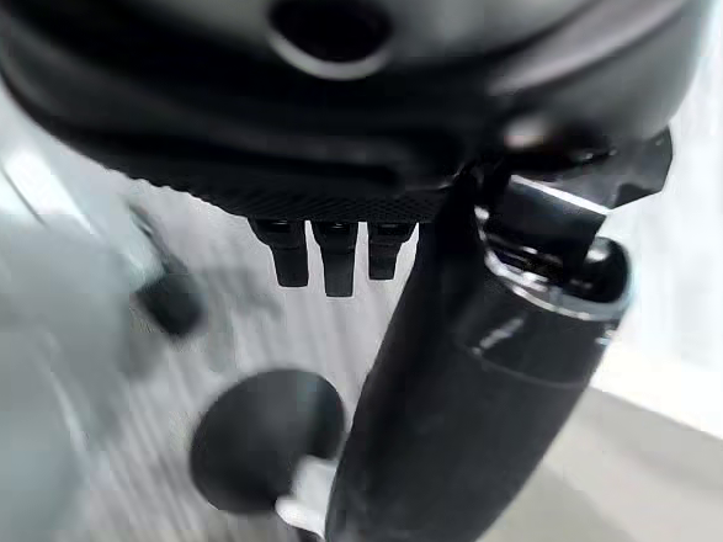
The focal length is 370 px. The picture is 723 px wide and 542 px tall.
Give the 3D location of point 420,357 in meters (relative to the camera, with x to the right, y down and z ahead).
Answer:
(0.011, 0.016, 0.069)

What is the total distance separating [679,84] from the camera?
0.214 ft

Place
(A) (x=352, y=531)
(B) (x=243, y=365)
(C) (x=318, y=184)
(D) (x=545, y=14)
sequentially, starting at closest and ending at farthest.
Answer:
(D) (x=545, y=14) < (C) (x=318, y=184) < (A) (x=352, y=531) < (B) (x=243, y=365)

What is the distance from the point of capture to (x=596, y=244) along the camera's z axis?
0.066m

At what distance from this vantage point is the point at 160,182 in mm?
70

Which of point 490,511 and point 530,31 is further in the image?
point 490,511

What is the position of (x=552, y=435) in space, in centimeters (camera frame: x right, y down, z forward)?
(3.8, 3.3, 7.1)

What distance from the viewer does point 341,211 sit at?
76 millimetres

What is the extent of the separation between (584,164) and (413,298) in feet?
0.123

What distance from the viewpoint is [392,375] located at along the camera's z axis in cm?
7.6

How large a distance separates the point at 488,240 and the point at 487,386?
0.025 meters

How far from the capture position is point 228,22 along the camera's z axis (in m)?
0.046

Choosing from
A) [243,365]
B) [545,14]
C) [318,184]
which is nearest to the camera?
[545,14]

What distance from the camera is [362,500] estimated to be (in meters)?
0.085

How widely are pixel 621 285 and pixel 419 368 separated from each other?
0.125ft

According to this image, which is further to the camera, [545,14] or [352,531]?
[352,531]

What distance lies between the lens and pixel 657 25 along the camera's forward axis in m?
0.044

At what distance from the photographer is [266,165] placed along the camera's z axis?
0.062 metres

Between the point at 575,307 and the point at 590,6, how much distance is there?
3.9cm

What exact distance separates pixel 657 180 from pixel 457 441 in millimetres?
58

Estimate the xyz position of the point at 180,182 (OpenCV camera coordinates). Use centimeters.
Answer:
(-3.2, -1.5, 6.8)
